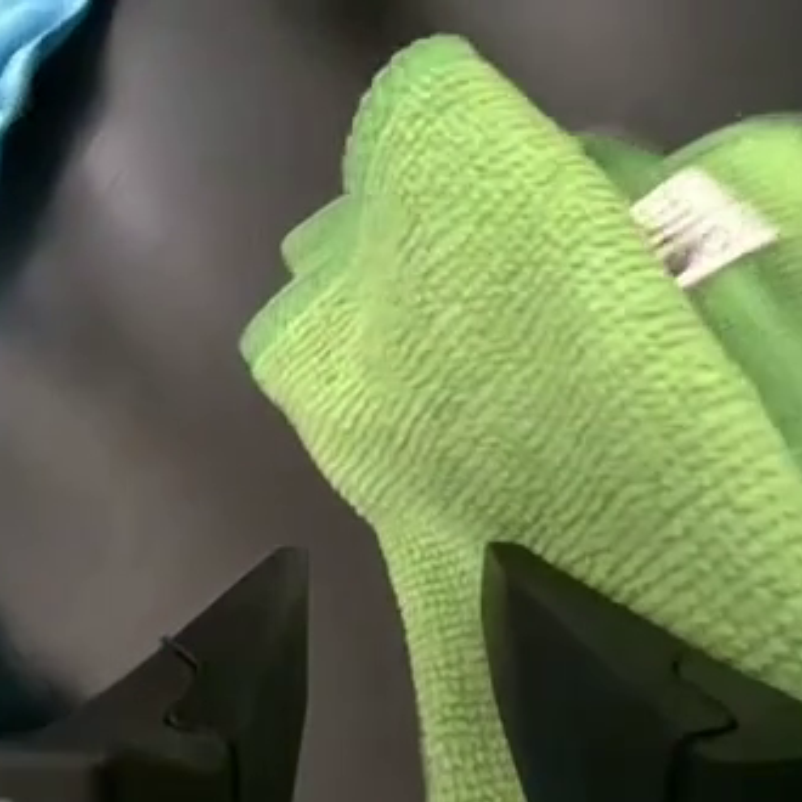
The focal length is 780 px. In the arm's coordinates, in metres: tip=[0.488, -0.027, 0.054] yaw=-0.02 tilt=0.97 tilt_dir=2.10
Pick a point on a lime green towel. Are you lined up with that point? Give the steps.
Lime green towel: pixel (441, 708)
Going straight down, the gripper lands at: (425, 591)
Error right in the image ≈ -0.002 m
Error up in the image ≈ -0.016 m
Image right, in the arm's axes = (cos(yaw), sin(yaw)) = (cos(-0.02), sin(-0.02)) = (1.000, -0.020)
Image up, in the arm's axes = (-sin(yaw), cos(yaw)) = (0.020, 1.000)
Move = error right × image right + error up × image up = -0.002 × (1.000, -0.020) + (-0.016) × (0.020, 1.000) = (-0.002, -0.016) m
Target = tip + move = (0.488, -0.027) + (-0.002, -0.016) = (0.486, -0.043) m
Distance to move = √((-0.002)² + (-0.016)²) = 0.016 m
Lined up (within 0.02 m)? 0.016 < 0.02, so yes
